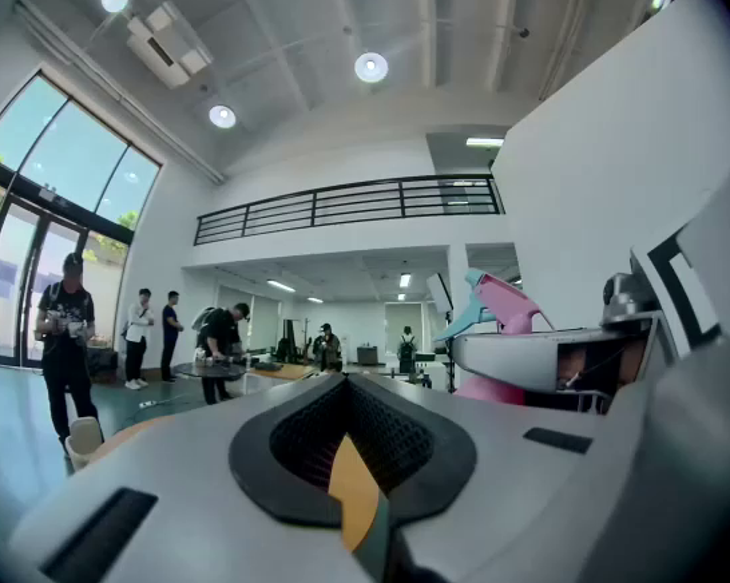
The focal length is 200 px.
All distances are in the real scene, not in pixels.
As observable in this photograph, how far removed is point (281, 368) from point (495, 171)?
16.141 ft

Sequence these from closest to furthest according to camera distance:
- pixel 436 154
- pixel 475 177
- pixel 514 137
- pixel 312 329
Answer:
pixel 514 137 < pixel 475 177 < pixel 436 154 < pixel 312 329

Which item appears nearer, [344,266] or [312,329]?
[344,266]

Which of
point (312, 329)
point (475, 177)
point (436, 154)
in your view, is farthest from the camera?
point (312, 329)

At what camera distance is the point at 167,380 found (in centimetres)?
257.8

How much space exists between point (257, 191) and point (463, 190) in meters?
3.994

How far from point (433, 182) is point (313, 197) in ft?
6.764

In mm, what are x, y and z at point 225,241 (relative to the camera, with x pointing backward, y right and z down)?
(-3197, -2614, -918)

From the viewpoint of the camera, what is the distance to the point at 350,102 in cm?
324.2

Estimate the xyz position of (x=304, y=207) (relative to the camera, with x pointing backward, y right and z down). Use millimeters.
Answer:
(-3250, -1056, -1467)

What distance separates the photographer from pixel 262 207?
11.181ft

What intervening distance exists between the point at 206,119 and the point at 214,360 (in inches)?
204.81

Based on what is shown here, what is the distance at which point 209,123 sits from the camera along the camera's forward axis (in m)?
2.976

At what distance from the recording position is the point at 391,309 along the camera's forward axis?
7018 millimetres

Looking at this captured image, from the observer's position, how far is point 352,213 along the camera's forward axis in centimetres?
308.5

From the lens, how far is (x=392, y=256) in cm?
355.0

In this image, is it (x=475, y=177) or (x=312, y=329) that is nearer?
(x=475, y=177)

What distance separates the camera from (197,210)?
3.538m

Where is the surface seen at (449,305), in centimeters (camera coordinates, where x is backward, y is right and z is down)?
(-188.6, 81.3, 14.0)

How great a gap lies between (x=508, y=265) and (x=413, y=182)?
2.914 meters

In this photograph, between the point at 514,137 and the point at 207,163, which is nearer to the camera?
the point at 514,137

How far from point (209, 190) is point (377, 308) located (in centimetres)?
619.5

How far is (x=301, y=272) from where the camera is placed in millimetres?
4395
